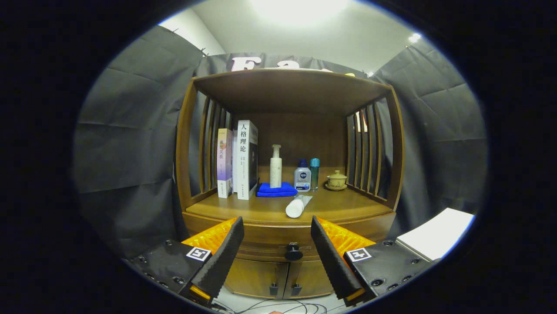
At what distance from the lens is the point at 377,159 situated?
363 mm

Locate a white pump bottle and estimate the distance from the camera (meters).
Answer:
(275, 168), 0.515 meters

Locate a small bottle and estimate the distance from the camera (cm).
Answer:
[302, 176], 50.0 cm

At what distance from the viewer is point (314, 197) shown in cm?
44.1

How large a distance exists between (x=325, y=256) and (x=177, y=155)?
1.110ft

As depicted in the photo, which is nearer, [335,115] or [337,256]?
[337,256]

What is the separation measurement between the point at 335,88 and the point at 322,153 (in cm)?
34.1

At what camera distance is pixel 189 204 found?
29.6 centimetres

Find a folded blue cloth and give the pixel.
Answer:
(276, 190)

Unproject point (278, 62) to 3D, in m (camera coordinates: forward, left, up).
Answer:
(0.867, 0.021, 0.925)

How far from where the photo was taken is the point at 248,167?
16.23 inches

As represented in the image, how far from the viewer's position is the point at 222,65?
0.787 metres

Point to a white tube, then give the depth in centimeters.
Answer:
(296, 206), 28.6 centimeters

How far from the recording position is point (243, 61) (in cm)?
81.2

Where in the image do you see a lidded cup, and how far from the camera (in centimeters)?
(337, 179), 50.9 centimeters

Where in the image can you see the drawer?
(265, 244)

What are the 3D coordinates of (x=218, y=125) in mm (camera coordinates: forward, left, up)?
(465, 227, 156)

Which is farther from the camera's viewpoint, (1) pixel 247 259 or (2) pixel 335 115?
(2) pixel 335 115

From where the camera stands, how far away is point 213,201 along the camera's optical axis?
1.186 feet

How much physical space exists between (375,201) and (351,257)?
1.266ft

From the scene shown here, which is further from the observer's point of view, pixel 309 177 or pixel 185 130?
pixel 309 177

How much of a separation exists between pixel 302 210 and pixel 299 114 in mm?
484

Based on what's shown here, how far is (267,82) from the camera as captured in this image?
0.321 m
